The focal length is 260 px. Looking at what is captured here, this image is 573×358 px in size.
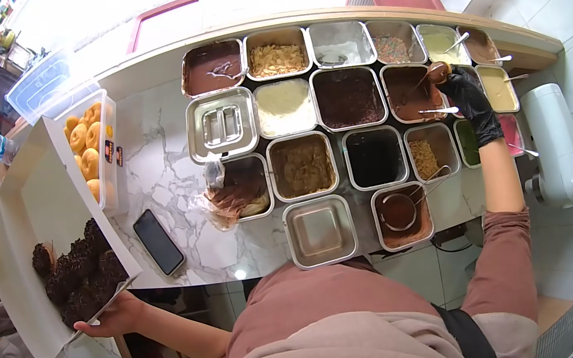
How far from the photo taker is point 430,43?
51.7 centimetres

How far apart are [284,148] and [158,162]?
312 mm

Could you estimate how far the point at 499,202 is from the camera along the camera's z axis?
1.011 ft

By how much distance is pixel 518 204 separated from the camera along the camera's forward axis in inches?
10.89

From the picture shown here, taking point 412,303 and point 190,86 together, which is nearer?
point 412,303

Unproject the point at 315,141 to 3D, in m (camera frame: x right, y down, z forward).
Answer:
(0.059, -0.077, 0.524)

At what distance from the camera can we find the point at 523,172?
69.4cm

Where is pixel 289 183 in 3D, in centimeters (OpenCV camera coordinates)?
(0.7, 0.9, 50.8)

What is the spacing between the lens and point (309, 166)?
515 millimetres

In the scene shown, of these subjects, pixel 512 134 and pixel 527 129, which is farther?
pixel 527 129

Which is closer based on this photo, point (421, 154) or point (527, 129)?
point (421, 154)

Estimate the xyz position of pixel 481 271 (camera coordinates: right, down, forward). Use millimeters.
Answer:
(253, 129, 252)

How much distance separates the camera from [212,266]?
51.7 cm

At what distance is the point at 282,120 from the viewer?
0.493 meters

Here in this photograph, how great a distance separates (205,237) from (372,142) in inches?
16.05

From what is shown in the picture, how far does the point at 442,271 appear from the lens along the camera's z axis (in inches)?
48.67

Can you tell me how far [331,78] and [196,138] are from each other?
0.296 metres

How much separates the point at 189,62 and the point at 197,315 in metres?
1.071

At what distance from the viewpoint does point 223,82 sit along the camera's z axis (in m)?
0.497

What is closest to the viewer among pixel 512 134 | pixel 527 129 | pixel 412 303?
pixel 412 303

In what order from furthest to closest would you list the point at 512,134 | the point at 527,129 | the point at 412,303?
1. the point at 527,129
2. the point at 512,134
3. the point at 412,303

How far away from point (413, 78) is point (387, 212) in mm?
299

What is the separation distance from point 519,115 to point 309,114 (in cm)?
85.6
